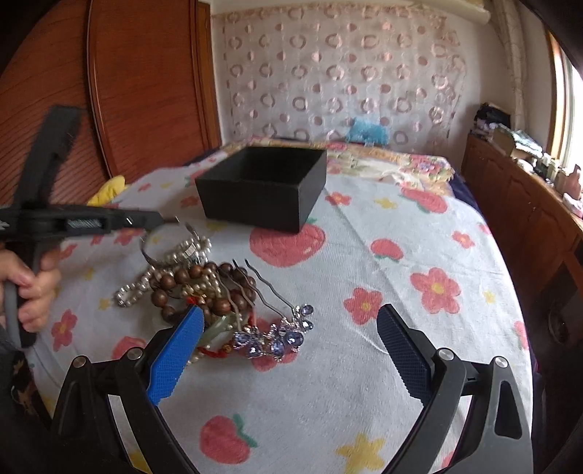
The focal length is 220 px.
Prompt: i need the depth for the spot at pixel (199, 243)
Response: Around 22.0 cm

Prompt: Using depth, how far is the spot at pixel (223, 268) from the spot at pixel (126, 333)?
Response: Around 11.2 cm

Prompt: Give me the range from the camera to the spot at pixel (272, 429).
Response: Around 10.2 cm

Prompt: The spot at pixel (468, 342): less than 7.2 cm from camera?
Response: Nope

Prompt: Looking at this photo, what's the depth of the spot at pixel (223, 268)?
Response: Around 18.3 cm

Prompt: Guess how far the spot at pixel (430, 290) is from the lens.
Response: Around 17.1 cm

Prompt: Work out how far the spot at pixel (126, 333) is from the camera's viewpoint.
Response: Around 14.8 cm

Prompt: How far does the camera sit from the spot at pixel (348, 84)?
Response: Around 154.3 cm

